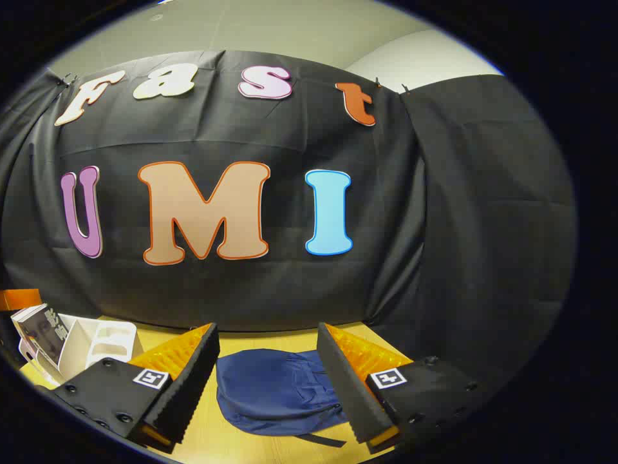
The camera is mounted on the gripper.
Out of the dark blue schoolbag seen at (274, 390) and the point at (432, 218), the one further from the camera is the point at (432, 218).
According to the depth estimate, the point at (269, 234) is 565 millimeters from the camera.
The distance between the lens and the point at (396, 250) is 779 millimeters.
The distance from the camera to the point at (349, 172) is 673 millimeters.
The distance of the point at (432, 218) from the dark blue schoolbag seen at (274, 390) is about 932 millimeters.
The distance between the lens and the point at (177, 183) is 433 millimeters.
